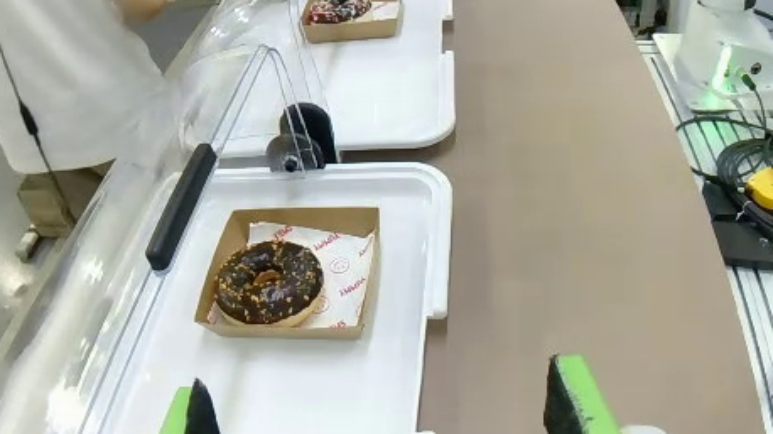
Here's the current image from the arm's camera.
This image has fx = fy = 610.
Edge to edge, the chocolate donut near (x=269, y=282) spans 90 mm.
